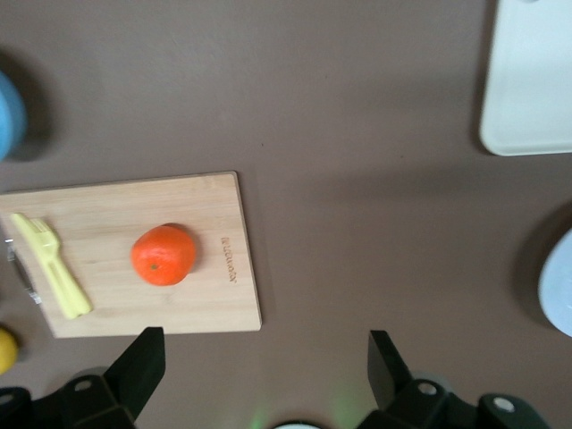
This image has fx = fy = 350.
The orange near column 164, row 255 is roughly 7.5 cm across.
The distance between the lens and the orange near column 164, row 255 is 40.7 cm.
